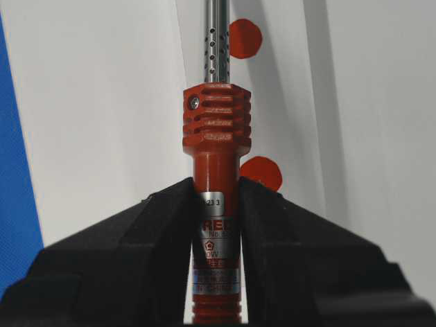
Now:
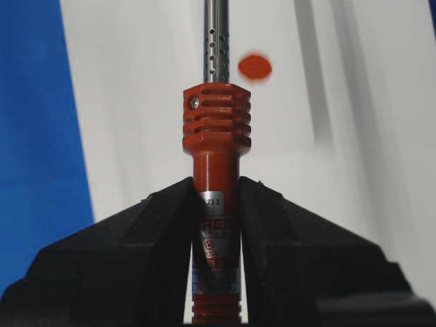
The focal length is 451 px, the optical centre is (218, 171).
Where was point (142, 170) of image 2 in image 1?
hidden
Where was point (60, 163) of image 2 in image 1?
[22, 266]
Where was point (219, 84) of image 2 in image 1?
moved
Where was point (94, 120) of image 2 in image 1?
[60, 218]
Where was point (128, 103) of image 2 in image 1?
[101, 199]
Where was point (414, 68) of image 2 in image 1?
out of view
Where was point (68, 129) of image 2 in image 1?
[30, 226]
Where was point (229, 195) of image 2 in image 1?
moved
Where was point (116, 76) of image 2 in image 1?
[85, 165]
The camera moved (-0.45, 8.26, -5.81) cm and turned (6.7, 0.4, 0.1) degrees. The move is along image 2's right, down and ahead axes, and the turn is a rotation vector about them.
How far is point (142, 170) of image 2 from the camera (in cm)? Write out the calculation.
Match in image 1: hidden, so can't triangulate
Depth ≈ 27.9 cm
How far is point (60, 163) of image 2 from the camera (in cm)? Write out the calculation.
Match in image 1: (22, 266)
Lens distortion: small
Without the rotation = (22, 266) rotated by (-6.7, -0.4, -0.1) degrees = (12, 323)
Shift in y = 323 - 163 = 160 px
Pixels from centre = 323 - 171 = 152 px
Depth = (focal length * move down - pixels from centre * move ahead) / shift = (451 * 8.26 - 152 * (-5.81)) / 160 = (3725.26 - (-883.12)) / 160 = 4608.38 / 160 = 28.8 cm
